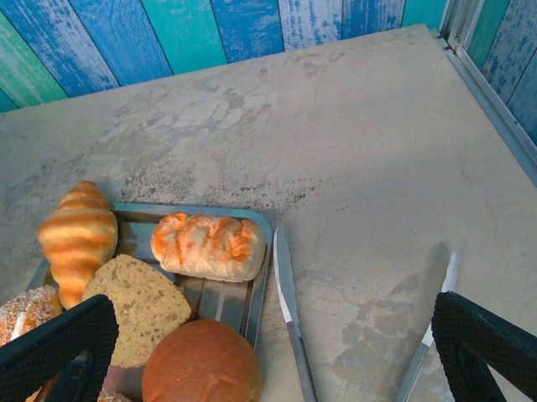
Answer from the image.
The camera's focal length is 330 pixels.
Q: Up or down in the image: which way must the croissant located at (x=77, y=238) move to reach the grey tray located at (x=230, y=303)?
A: Down
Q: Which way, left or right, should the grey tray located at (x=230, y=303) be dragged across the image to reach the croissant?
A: Left
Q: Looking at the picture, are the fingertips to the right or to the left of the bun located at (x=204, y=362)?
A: Right
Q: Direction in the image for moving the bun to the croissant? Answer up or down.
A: Up
